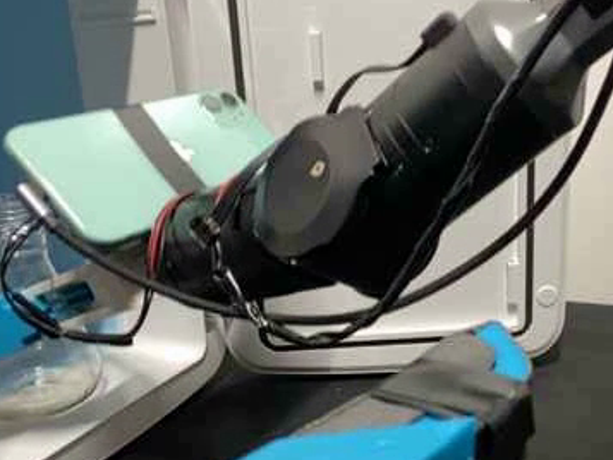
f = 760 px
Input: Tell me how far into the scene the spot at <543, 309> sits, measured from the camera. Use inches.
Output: approx. 22.9in
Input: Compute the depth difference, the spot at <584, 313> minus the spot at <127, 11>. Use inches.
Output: approx. 6.0in
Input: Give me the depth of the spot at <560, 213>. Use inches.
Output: approx. 22.0in
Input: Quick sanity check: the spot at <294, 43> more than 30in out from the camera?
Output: no
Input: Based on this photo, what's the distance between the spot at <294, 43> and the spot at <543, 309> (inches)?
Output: approx. 10.8in
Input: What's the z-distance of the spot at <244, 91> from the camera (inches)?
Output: approx. 21.8in
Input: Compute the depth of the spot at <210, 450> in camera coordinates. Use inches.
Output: approx. 19.8in
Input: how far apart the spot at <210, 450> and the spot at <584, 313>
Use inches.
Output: approx. 15.1in
